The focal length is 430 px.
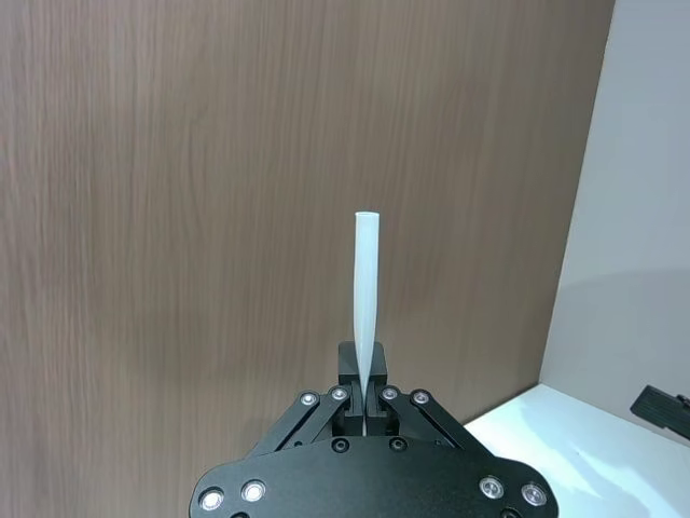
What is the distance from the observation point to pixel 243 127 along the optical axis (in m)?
0.31

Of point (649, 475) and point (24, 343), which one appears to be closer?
point (24, 343)

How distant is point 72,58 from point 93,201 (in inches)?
3.14

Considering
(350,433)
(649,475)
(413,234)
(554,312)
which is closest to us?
(350,433)

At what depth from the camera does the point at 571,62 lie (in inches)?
23.86

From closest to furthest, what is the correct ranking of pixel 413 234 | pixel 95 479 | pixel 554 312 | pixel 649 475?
pixel 95 479
pixel 413 234
pixel 649 475
pixel 554 312

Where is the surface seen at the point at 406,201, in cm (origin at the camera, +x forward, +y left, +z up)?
(44.6, -6.6, 6.3)

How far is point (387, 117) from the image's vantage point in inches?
15.80

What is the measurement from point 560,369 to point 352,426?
73.8 centimetres

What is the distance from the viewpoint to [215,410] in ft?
1.15

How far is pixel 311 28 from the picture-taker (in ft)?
1.07

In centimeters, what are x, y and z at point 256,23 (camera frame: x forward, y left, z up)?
(29.8, 6.2, 16.8)

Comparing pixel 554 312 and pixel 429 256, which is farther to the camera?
pixel 554 312

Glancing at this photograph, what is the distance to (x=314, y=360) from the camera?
411mm

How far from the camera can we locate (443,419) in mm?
150

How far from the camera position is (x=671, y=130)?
613mm

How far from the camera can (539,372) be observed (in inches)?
31.22

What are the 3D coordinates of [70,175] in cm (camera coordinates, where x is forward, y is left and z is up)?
(24.7, 16.0, 5.0)

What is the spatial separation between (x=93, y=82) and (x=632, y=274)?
29.60 inches

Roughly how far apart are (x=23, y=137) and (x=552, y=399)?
81.8cm

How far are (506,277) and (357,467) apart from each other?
0.55 m

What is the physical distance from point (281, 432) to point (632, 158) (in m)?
0.72

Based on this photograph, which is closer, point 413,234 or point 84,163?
point 84,163
